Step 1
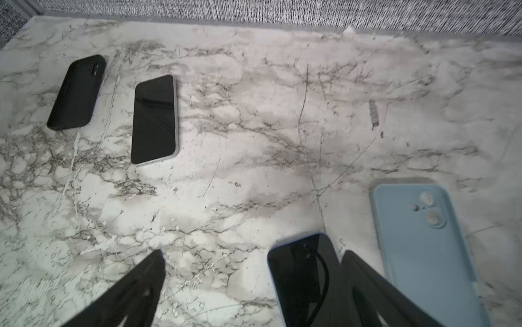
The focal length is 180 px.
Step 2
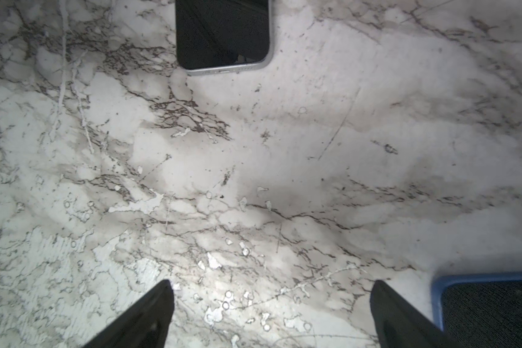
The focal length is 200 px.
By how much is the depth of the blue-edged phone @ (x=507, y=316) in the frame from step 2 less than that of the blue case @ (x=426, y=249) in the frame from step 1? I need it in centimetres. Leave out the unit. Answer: 6.6
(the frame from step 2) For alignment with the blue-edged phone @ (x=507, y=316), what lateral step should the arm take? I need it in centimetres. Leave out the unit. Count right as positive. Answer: +14.0
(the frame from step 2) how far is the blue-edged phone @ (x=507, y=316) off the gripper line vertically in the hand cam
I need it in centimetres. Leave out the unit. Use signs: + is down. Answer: +3.6
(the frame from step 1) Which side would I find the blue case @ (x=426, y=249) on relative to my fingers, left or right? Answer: right
